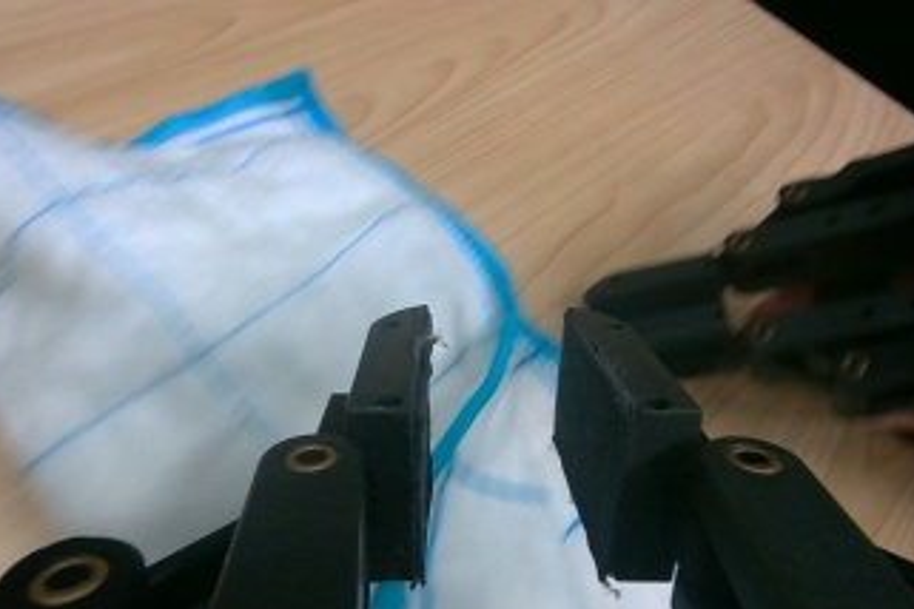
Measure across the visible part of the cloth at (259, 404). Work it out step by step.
Physical size ≈ 14.3 cm
Endpoints: (65, 529), (494, 254)
Apparent size = sqrt((494 - 65)^2 + (529 - 254)^2) = 510 px
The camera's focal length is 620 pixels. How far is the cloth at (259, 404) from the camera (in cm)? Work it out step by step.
Distance from the camera = focal length * physical size / apparent size = 620 * 14.3 / 510 = 17.4 cm
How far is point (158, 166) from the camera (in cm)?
18.5
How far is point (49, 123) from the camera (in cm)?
20.0
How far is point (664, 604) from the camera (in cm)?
16.2
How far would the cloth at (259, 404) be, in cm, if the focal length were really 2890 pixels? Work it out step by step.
Distance from the camera = focal length * physical size / apparent size = 2890 * 14.3 / 510 = 81.0 cm
